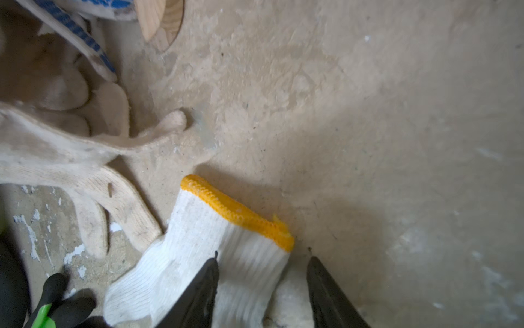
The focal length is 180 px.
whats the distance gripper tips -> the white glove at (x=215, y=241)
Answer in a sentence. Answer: It measures 1.1in.
